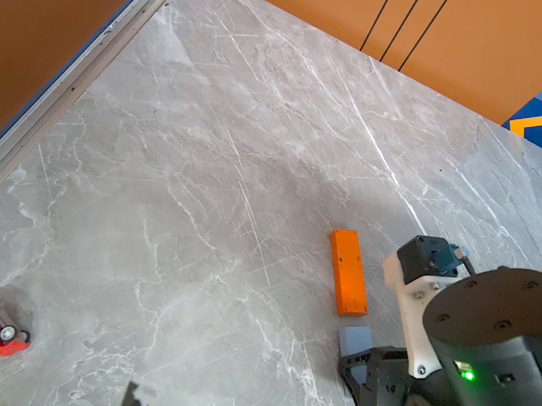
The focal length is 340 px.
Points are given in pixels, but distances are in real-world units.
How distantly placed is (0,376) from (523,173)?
2.252 ft

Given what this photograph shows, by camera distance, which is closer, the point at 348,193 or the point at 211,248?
the point at 211,248

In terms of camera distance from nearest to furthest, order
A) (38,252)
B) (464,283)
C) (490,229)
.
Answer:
1. (464,283)
2. (38,252)
3. (490,229)

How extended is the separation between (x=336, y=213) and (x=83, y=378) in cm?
29.4

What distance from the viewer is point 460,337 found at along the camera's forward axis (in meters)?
0.143

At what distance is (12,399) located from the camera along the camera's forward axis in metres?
0.253

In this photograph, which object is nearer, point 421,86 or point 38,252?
point 38,252

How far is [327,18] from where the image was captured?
56.3cm

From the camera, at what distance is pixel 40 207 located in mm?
324

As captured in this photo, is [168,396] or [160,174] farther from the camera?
[160,174]

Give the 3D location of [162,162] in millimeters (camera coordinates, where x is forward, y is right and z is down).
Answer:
(379, -120, -41)

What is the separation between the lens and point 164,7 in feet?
1.615

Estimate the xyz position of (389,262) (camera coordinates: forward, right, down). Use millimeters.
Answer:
(275, 98, 47)

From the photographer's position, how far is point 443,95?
1.928 ft

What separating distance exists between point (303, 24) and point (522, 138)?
1.338ft

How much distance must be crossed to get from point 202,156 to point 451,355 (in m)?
0.319

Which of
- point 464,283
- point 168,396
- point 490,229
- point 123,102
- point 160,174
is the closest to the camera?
point 464,283

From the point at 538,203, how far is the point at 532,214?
0.028 m

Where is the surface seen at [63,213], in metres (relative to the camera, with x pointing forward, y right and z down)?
(0.327, -0.197, 0.010)

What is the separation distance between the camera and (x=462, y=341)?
0.459 ft

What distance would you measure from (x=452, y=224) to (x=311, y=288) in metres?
0.226

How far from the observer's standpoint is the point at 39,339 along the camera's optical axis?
0.275 meters

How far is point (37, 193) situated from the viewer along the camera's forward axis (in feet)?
1.082
